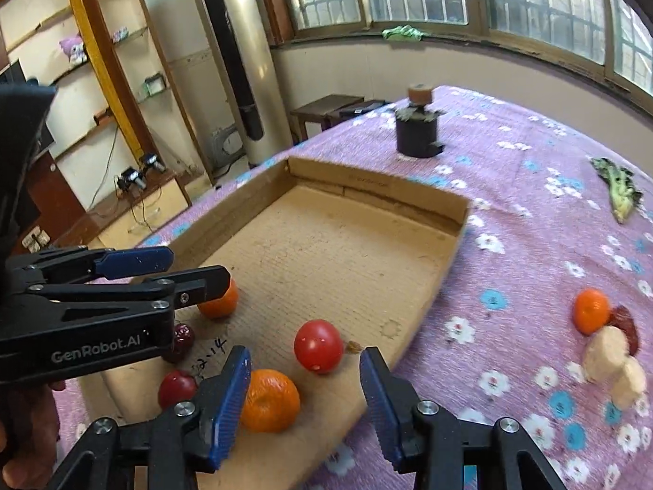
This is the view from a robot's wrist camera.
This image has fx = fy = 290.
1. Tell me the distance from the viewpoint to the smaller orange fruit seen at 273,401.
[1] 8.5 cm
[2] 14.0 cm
2
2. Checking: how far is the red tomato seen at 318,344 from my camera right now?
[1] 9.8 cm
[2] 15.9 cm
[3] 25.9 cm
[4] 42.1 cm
2
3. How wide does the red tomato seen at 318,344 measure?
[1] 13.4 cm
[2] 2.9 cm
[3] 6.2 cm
2
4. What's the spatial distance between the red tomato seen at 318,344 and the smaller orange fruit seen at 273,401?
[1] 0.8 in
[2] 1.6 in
2
